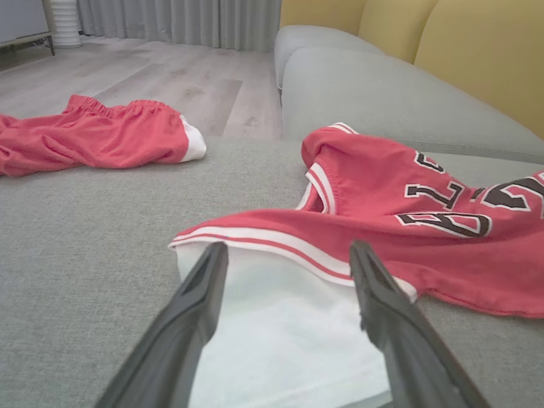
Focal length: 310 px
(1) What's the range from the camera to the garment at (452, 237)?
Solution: 0.7ft.
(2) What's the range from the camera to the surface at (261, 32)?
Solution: 11.2ft.
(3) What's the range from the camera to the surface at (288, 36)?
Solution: 6.4ft.
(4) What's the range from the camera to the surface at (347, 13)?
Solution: 8.1ft.
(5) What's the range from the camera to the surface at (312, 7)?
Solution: 8.1ft.
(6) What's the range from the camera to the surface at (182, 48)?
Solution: 10.4ft.
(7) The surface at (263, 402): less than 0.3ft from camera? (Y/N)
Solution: N.
